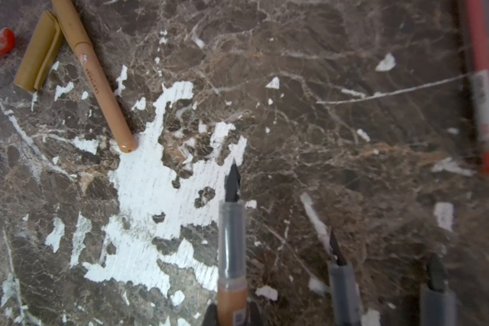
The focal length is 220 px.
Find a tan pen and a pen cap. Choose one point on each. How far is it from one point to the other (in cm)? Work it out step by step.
Tan pen: at (71, 25), depth ~ 15.1 cm
Pen cap: at (46, 41), depth ~ 16.4 cm
Offset across the image ~ 2.9 cm
Depth offset = 16.4 - 15.1 = 1.3 cm
Straight-line distance = sqrt(offset across the image**2 + depth offset**2) = sqrt(2.9**2 + 1.3**2) = 3.2 cm
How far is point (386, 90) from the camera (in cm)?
10.2
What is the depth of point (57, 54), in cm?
17.1
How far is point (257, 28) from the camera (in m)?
0.122
